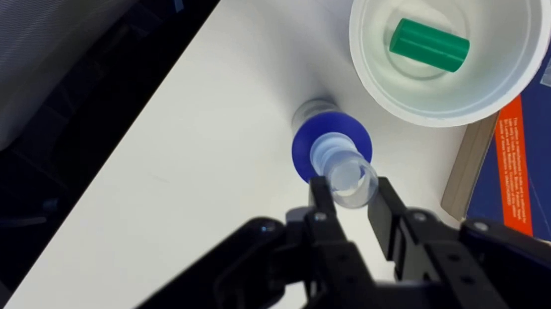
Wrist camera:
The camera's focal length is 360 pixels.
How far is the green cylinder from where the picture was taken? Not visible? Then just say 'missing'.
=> around 0.318 m
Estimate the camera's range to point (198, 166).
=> around 0.380 m
